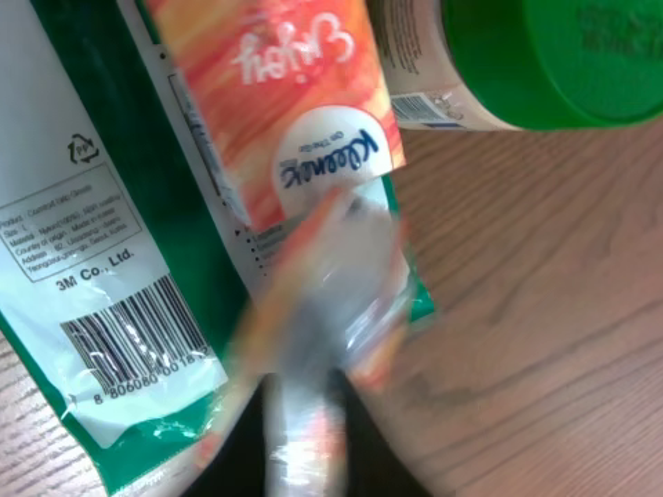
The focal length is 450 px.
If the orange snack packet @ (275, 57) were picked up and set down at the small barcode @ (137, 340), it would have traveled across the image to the left.
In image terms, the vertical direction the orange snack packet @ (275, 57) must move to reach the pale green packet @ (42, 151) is down.
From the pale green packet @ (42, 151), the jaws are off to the right as seen in the photo.
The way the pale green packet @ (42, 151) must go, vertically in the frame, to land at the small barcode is down.
